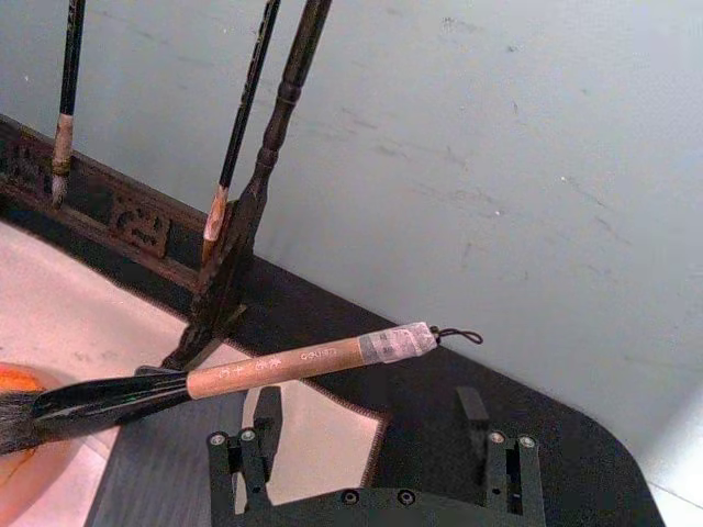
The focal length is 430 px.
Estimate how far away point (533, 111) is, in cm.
37.1
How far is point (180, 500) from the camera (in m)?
0.202
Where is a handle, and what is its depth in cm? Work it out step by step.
Pixel: (409, 340)
Endpoints: (188, 389), (433, 336)
Apparent size = sqrt((433 - 188)^2 + (389 - 336)^2) = 251 px
Real size: about 11.3 cm
Depth = focal length * real size / apparent size = 430 * 11.3 / 251 = 19.4 cm
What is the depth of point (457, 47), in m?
0.370
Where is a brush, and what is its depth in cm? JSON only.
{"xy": [71, 66], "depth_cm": 26.8}
